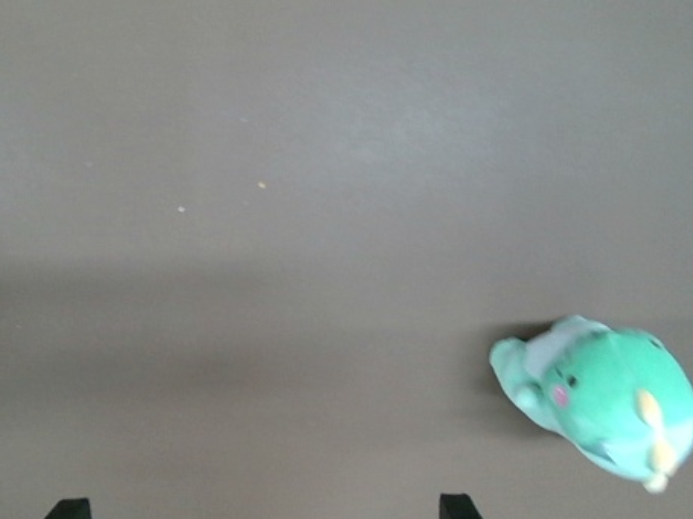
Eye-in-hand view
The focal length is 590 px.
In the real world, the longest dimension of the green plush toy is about 6.1 inches.
